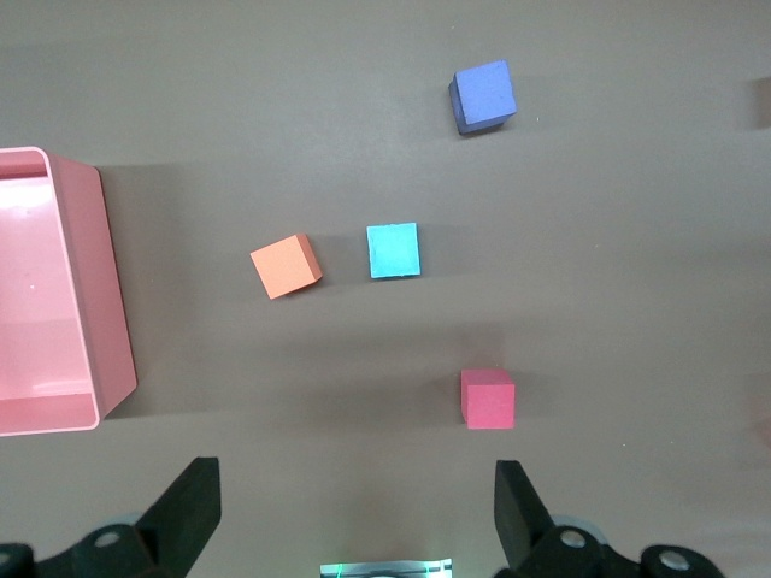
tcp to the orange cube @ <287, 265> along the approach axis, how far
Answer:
0.39 m
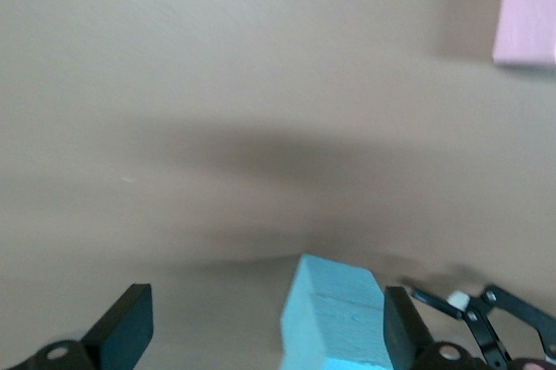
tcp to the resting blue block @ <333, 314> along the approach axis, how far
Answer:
0.08 m
